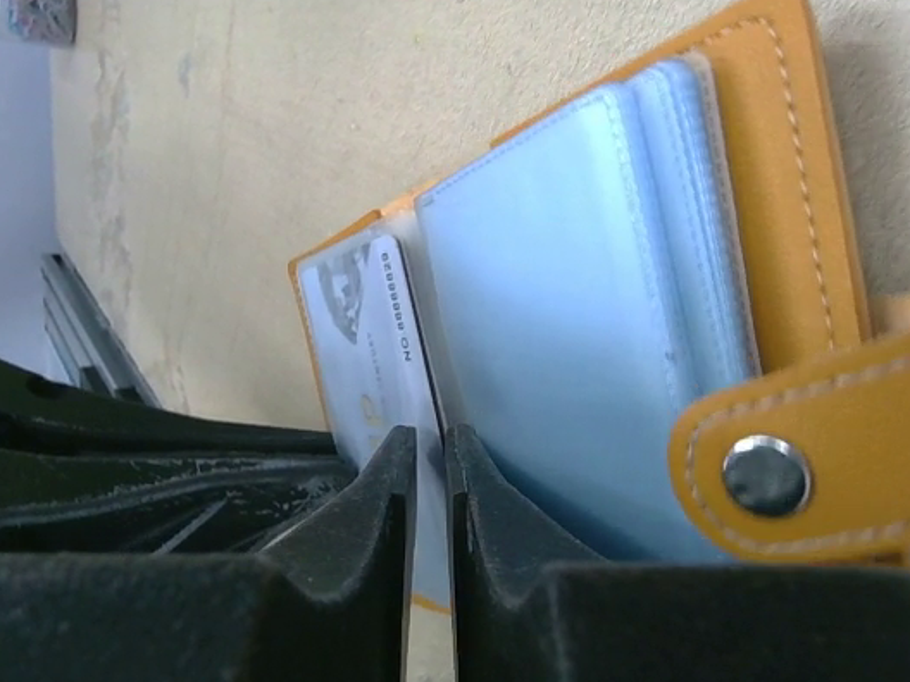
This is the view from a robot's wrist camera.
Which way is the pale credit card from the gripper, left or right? Left.
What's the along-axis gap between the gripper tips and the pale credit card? Approximately 3.4 centimetres.
